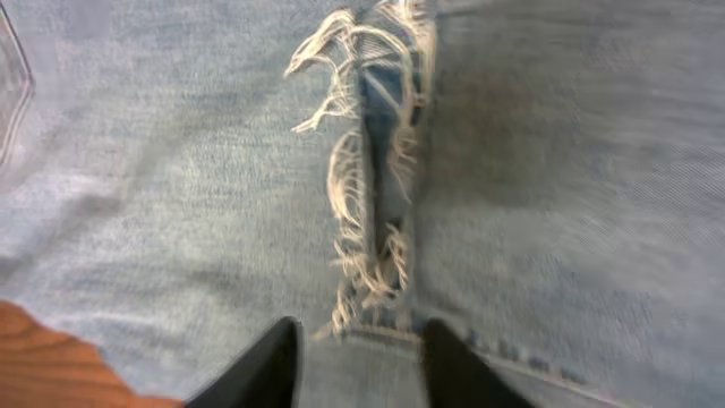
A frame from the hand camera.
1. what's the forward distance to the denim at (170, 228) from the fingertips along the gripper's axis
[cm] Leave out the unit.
9.4
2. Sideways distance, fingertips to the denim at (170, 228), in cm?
left by 9.8
